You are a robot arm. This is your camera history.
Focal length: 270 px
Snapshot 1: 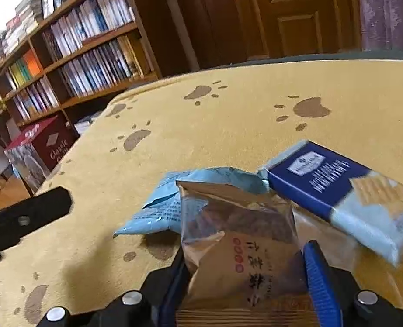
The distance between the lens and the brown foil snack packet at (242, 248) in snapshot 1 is 0.107 meters.
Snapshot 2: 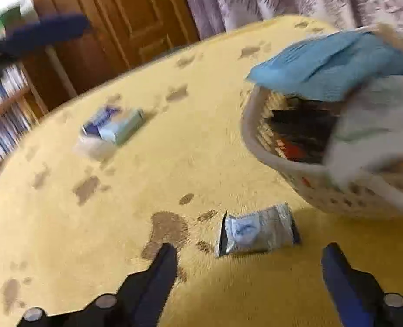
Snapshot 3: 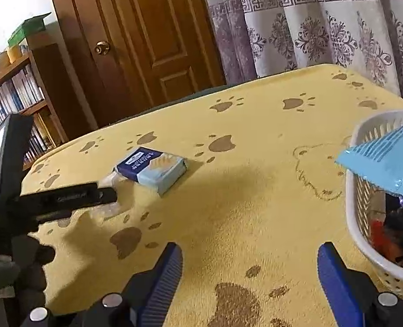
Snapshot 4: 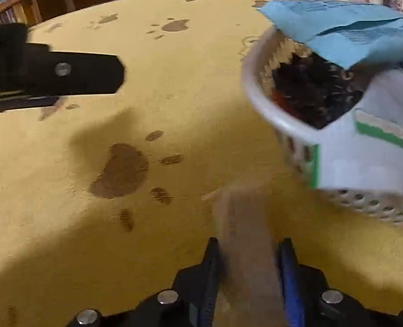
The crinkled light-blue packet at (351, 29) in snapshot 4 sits 0.097 meters from the camera.
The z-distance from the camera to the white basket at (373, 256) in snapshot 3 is 0.096 meters.
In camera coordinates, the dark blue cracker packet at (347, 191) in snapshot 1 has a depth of 0.158 meters.
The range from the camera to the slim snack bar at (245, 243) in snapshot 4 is 0.114 meters.
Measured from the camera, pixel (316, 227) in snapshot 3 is 0.205 meters away.
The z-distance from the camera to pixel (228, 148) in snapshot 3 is 0.357 meters.
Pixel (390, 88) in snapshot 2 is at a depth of 0.100 meters.
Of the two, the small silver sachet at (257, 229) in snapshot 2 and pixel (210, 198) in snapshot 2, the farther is pixel (210, 198) in snapshot 2.
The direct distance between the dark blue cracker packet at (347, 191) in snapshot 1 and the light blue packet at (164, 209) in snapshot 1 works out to 0.126 meters.
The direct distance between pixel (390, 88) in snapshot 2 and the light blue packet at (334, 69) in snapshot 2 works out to 0.033 meters.
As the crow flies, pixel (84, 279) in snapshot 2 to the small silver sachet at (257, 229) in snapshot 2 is 0.153 meters.
